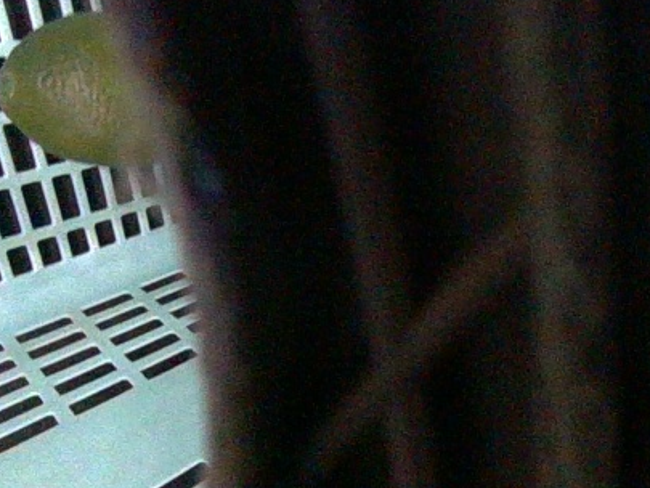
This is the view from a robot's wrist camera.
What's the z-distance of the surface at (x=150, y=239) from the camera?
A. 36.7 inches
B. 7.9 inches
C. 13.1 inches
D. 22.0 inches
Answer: C. 13.1 inches
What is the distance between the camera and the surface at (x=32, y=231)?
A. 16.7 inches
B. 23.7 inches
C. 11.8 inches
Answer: C. 11.8 inches
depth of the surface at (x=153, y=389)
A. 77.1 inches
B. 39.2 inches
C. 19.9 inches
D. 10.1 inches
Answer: D. 10.1 inches
